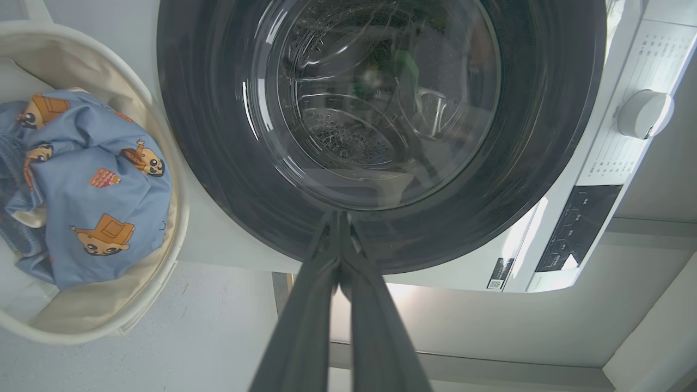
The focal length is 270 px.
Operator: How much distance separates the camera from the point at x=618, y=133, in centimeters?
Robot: The range from the camera to the point at x=618, y=133 is 30.0 cm.
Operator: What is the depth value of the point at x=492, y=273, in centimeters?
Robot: Along the camera's viewing axis, the point at x=492, y=273 is 42.4 cm out.
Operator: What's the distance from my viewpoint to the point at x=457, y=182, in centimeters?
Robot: In this image, the depth of the point at x=457, y=182 is roughly 36.5 cm.
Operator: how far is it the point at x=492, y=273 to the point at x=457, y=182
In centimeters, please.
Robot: The distance from the point at x=492, y=273 to the point at x=457, y=182 is 17.7 cm.
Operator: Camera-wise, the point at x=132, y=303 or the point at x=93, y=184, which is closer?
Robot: Comparing the point at x=132, y=303 and the point at x=93, y=184, the smaller distance from the camera belongs to the point at x=93, y=184.
